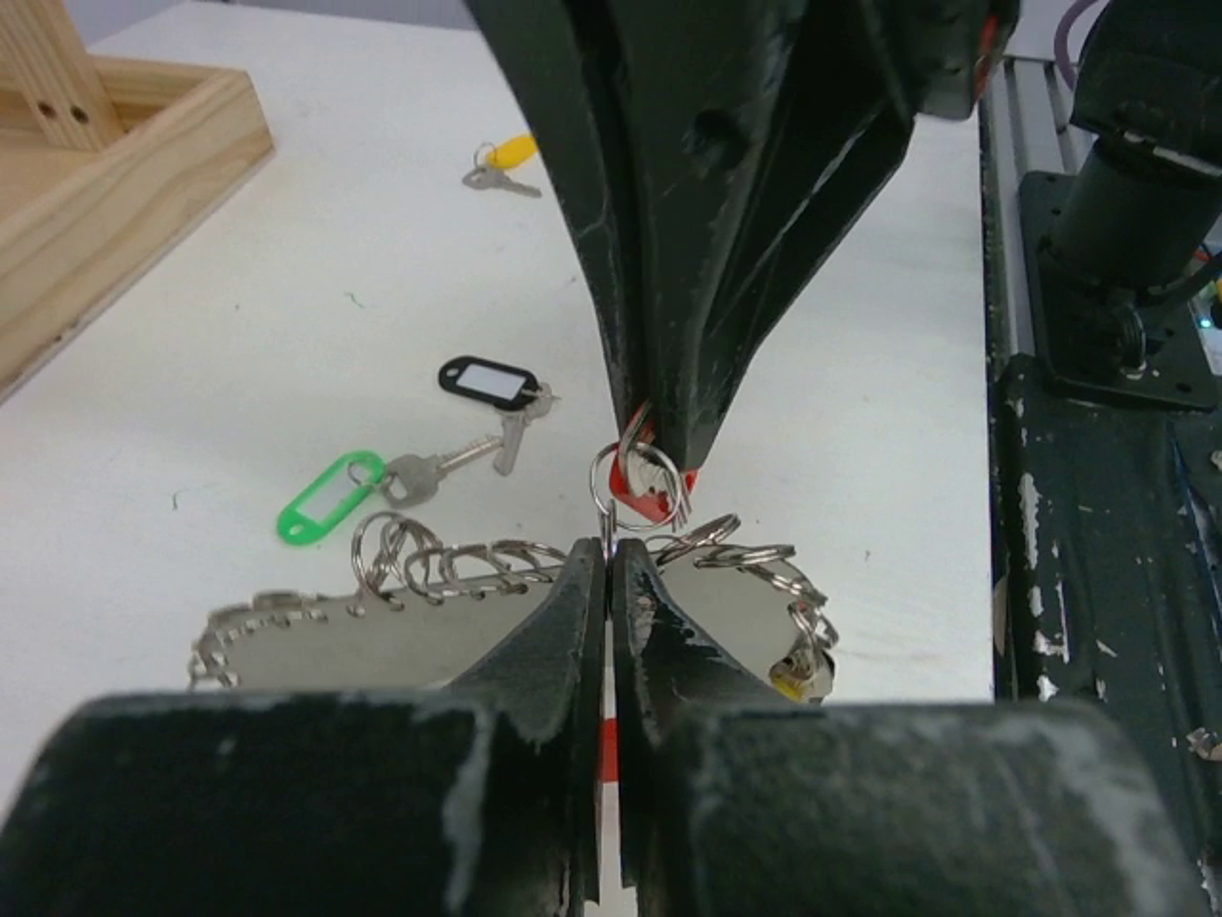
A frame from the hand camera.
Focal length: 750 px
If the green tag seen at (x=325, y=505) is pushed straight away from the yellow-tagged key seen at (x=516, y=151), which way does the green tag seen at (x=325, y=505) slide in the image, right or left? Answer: Left
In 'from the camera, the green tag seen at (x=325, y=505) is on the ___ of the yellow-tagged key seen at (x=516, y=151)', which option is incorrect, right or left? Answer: Right
